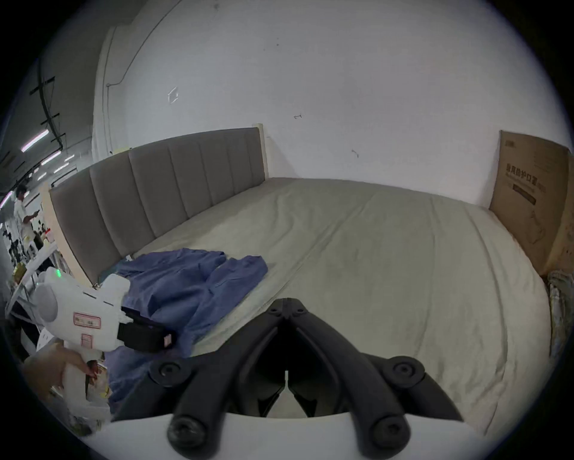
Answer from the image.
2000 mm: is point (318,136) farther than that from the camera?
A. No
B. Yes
A
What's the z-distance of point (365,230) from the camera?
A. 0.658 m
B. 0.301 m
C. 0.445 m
C
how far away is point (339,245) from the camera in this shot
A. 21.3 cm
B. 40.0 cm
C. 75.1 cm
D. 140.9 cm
B
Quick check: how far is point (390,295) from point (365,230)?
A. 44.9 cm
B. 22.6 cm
B
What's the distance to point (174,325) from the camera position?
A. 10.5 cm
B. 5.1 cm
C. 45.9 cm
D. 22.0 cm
D
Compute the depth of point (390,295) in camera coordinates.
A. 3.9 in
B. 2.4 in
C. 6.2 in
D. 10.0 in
D
